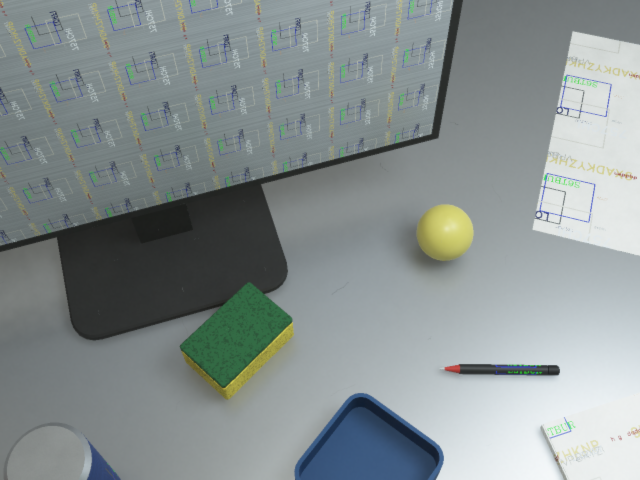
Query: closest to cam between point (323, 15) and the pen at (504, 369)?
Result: point (323, 15)
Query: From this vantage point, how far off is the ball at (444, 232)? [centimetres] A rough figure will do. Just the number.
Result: 79
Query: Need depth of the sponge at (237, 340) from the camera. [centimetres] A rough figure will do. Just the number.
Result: 75
